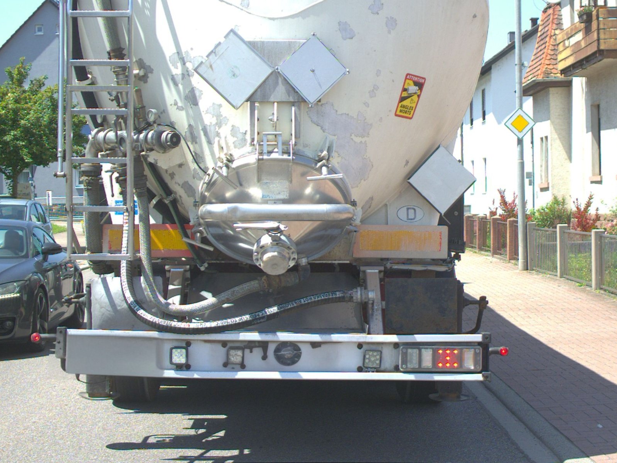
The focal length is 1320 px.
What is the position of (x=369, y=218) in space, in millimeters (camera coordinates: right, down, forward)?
(341, -75, 7439)

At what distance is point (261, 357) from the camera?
7.12m

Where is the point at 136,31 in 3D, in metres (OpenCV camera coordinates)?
(-0.91, -1.05, 6.97)

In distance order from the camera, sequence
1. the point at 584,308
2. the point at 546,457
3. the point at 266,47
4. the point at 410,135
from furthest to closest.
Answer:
the point at 584,308, the point at 546,457, the point at 410,135, the point at 266,47

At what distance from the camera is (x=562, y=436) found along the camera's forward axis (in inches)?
334

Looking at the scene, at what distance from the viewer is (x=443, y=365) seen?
22.9 feet

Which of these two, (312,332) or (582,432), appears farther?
(582,432)

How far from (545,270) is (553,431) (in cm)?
1525

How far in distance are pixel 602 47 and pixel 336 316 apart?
72.4 feet

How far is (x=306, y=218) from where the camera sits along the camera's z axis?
6677 millimetres

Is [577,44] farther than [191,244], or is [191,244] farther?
[577,44]

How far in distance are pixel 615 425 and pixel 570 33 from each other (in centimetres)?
2725

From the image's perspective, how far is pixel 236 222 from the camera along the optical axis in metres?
6.71

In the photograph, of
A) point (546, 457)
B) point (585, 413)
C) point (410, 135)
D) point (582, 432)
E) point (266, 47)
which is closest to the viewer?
point (266, 47)

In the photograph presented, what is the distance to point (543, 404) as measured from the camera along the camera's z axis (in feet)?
31.8

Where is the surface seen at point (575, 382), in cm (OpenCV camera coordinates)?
(216, 121, 1071)

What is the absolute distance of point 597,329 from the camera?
47.9ft

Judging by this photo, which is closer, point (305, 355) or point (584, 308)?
point (305, 355)

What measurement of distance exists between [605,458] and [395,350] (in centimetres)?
167

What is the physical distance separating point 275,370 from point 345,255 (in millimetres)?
923

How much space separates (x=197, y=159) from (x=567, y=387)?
4606 millimetres

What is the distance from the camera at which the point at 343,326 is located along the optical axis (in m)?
7.60

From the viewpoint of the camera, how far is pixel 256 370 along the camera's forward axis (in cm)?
704
